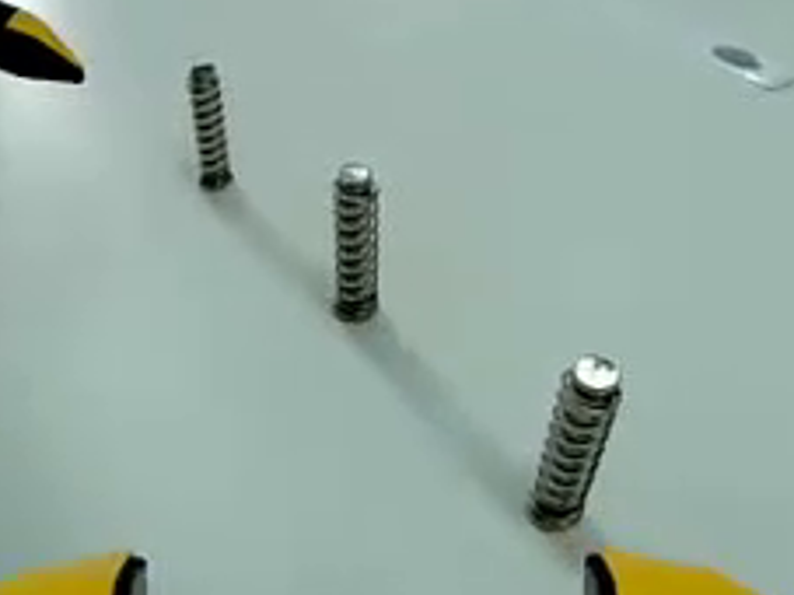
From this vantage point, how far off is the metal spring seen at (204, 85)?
The metal spring seen at (204, 85) sits 12.3 in from the camera.

